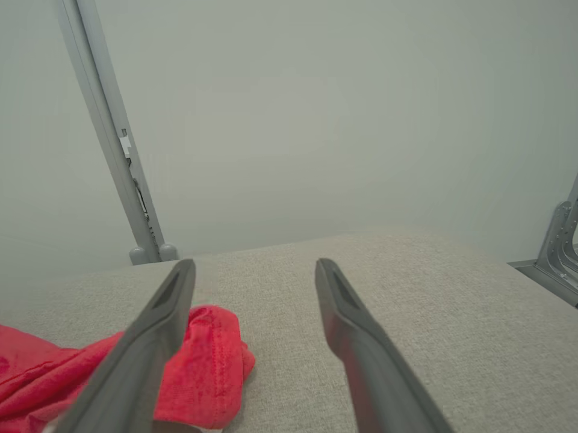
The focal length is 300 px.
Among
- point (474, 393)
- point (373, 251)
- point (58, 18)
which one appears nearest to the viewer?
point (474, 393)

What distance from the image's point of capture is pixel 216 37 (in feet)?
1.77

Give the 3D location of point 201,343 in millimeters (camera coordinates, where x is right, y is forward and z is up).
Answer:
(-53, 172, -78)

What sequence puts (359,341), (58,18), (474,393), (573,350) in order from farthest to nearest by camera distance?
1. (58,18)
2. (573,350)
3. (474,393)
4. (359,341)

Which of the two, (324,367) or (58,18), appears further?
(58,18)

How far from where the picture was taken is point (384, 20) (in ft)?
1.90

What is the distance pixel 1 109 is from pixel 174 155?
1.107ft

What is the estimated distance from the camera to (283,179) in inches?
26.28

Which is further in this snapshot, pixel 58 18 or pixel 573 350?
pixel 58 18

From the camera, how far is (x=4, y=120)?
517mm

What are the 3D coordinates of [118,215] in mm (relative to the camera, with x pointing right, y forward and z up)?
(-389, 638, 4)

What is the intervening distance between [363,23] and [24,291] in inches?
27.02

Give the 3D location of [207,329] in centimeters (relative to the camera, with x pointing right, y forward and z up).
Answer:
(-5.2, 18.0, -7.3)

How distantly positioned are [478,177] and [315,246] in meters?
0.55

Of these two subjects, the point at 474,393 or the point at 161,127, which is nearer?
the point at 474,393

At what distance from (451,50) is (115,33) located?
622mm

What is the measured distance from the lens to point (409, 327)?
0.814 feet

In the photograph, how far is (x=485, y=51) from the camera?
63.3 centimetres

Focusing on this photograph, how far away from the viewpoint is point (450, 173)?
730 mm

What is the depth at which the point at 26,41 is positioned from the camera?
1.585 ft

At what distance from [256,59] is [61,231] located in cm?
56.6

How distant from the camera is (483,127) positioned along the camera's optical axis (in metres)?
0.70

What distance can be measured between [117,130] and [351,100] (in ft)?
1.54
